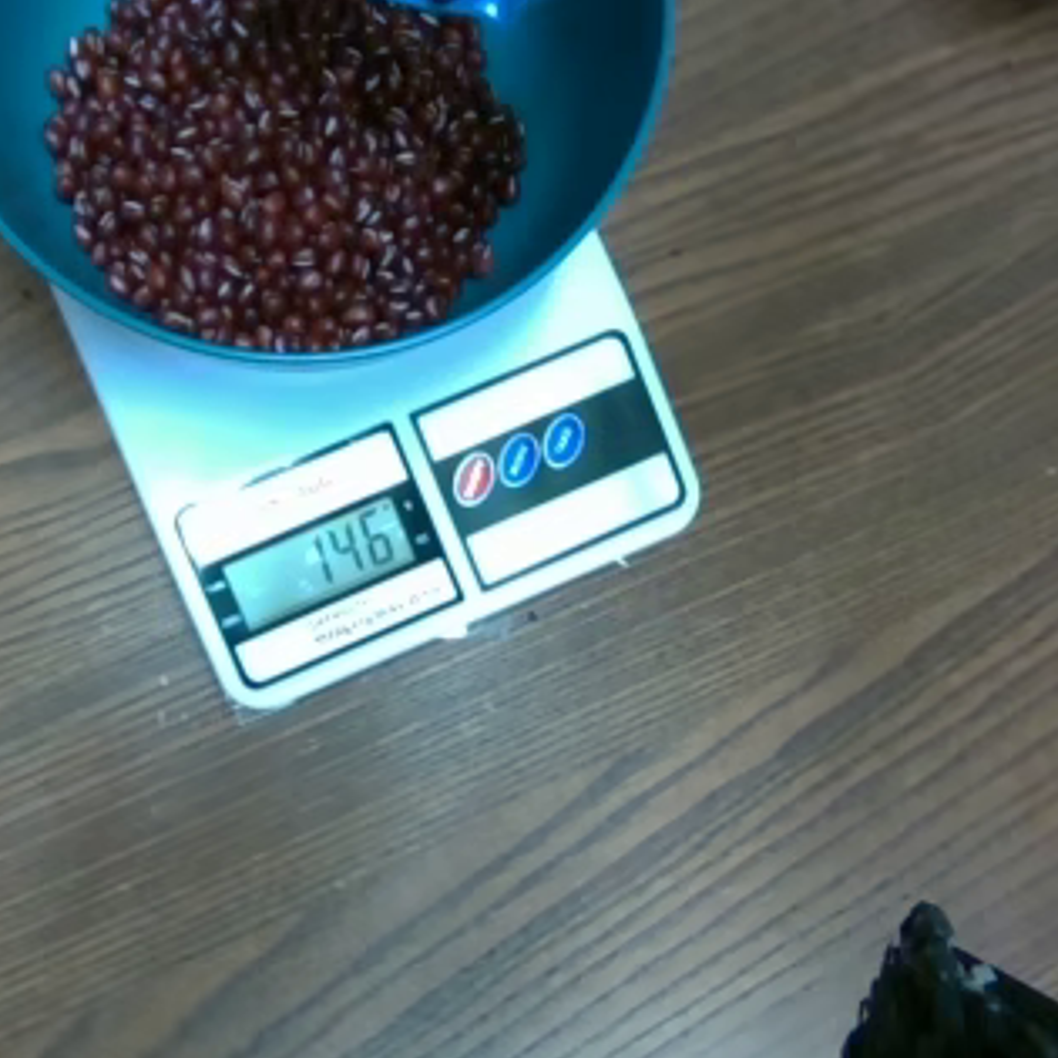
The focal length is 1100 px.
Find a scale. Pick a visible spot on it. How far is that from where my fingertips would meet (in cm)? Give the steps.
Where the fingertips would meet: at (358, 991), depth ≈ 9.5 cm
Scale: at (384, 495), depth ≈ 31.6 cm
Ahead = object depth - fingertip depth = 31.6 - 9.5 = 22.1 cm
Right of the fingertips ≈ 0.5 cm
Down from the fingertips ≈ -6.5 cm
Distance = √(ahead² + right² + down²) = √(22.1² + 0.5² + (-6.5)²) = 23.0 cm
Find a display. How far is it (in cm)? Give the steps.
Location: (340, 552)
Opposite edges: (237, 599), (404, 528)
Span in the image = √((404 - 237)² + (599 - 528)²) = 181 px
Real span ≈ 5.2 cm
Depth = focal length · real span / span in the image = 1100 · 5.2 / 181 = 31.6 cm
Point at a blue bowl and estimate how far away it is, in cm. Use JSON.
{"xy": [579, 58], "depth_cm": 28.0}
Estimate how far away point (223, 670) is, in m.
0.314
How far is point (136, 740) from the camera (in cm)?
32.6
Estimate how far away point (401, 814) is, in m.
0.330
